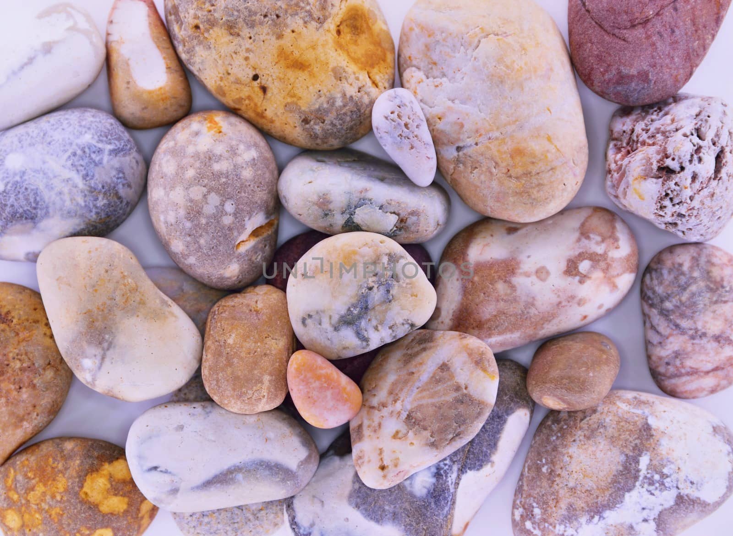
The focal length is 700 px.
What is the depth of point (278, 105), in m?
0.171
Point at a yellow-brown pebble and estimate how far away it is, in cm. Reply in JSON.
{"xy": [248, 350], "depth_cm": 16.9}
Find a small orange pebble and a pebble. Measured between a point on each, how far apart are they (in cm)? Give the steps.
Small orange pebble: at (322, 391), depth ≈ 16.2 cm
Pebble: at (534, 276), depth ≈ 17.9 cm
Gap in the image plane ≈ 5.9 cm
Depth gap = 17.9 - 16.2 = 1.7 cm
Straight-line distance = sqrt(gap in the image plane^2 + depth gap^2) = sqrt(5.9^2 + 1.7^2) = 6.1 cm
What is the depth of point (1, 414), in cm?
17.2
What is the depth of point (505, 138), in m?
0.167
